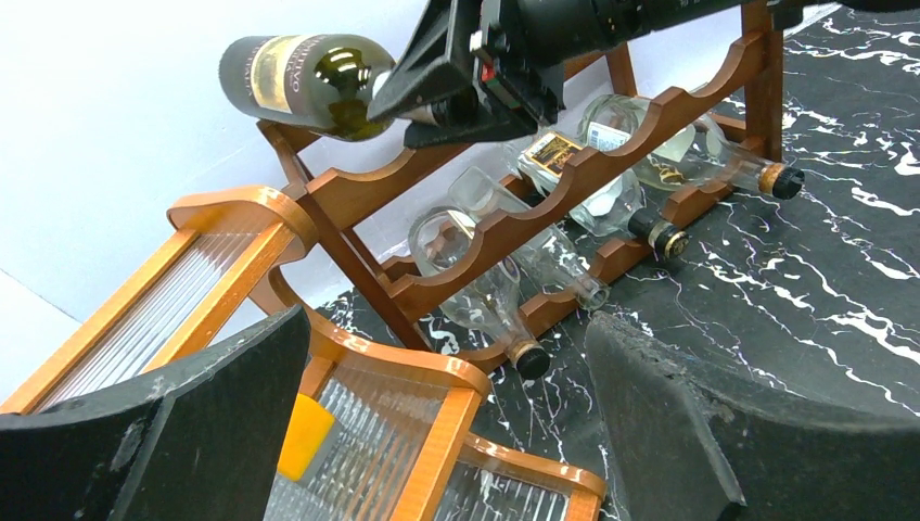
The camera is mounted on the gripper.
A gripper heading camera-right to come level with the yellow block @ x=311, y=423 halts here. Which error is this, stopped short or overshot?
overshot
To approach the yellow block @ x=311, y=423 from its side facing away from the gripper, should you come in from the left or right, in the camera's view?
left
